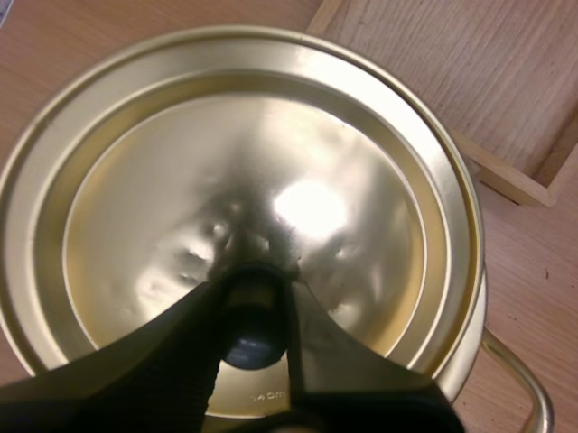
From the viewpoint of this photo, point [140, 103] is 121 mm away.
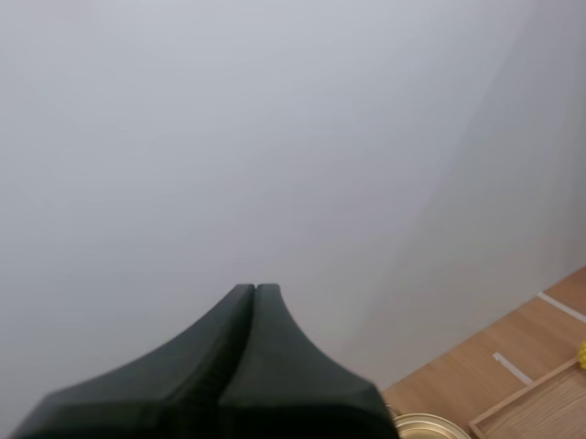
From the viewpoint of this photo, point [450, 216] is 598 mm away.
